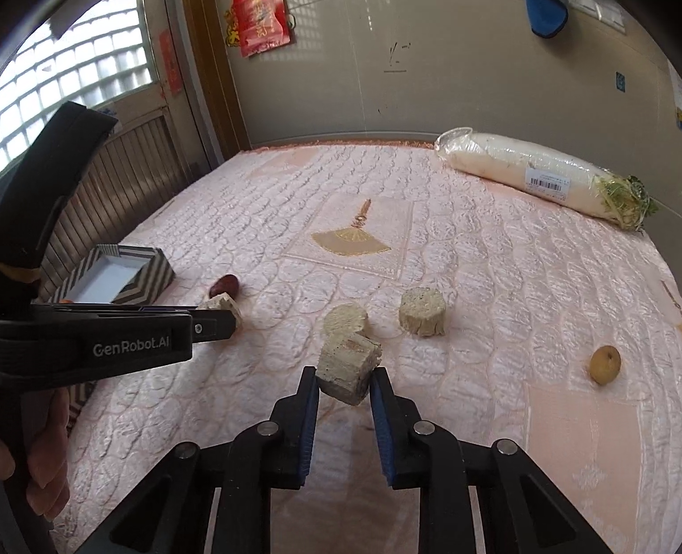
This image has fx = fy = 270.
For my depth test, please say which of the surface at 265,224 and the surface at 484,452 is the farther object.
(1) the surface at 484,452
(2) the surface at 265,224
(2)
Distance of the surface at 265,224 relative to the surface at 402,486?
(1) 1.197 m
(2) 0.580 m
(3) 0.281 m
(3)
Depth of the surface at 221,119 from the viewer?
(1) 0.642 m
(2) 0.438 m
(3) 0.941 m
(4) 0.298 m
(1)
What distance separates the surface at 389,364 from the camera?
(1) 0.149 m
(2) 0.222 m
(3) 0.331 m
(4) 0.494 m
(1)
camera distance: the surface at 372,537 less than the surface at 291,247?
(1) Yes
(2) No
(1)
